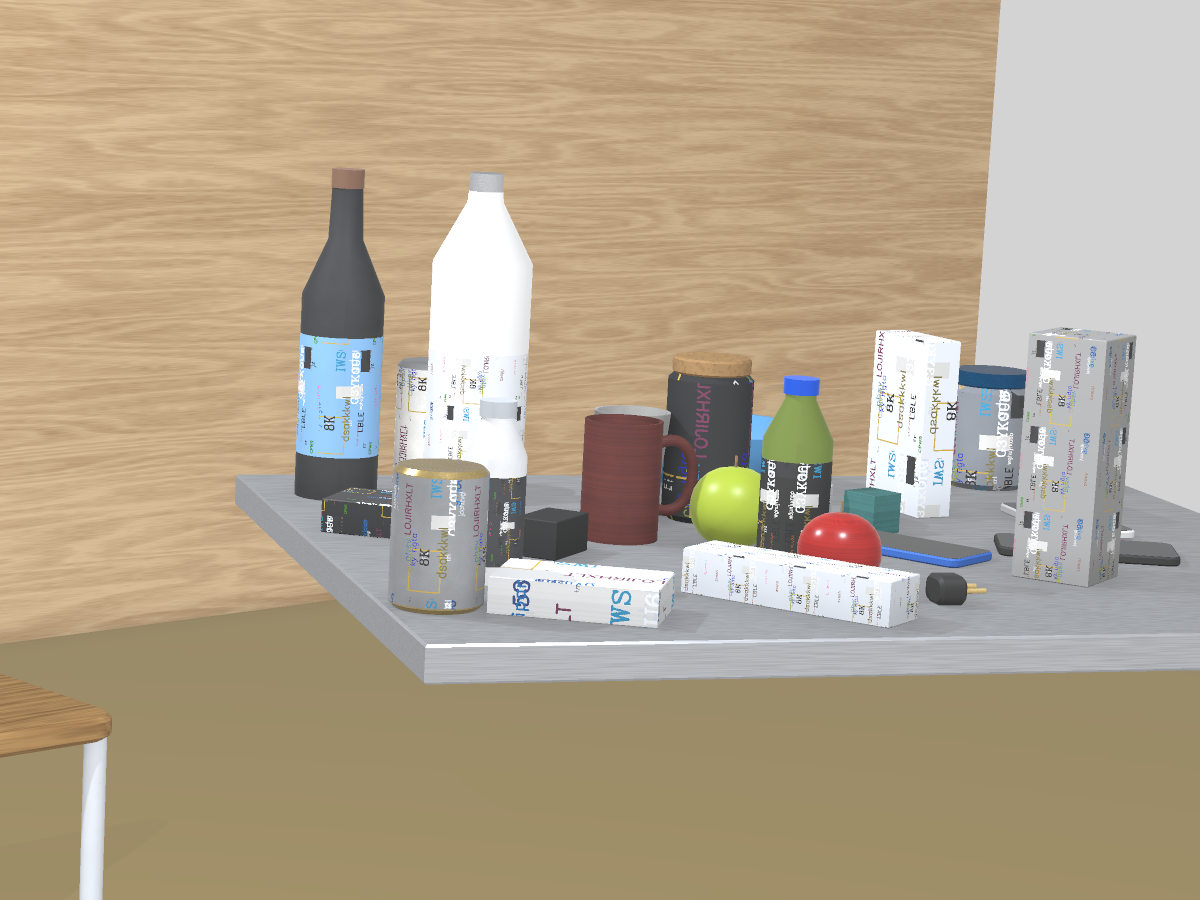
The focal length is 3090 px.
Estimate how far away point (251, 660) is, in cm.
613.8
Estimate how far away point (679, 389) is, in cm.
279.2
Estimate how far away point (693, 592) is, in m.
2.48
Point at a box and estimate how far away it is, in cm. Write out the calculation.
Position in the image: (1073, 456)
Edge pixels: (1063, 583), (1083, 329)
Apparent span = √((1083 - 1063)² + (583 - 329)²) = 255 px
Actual span ≈ 21.5 cm
Distance = focal length × actual span / apparent span = 3090 × 21.5 / 255 = 260.5 cm
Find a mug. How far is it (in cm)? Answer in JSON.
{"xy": [628, 477], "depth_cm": 267.1}
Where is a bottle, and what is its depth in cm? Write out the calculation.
Position in the image: (794, 467)
Edge pixels: (791, 552), (802, 376)
Apparent span = √((802 - 791)² + (552 - 376)²) = 176 px
Actual span ≈ 14.5 cm
Distance = focal length × actual span / apparent span = 3090 × 14.5 / 176 = 254.6 cm
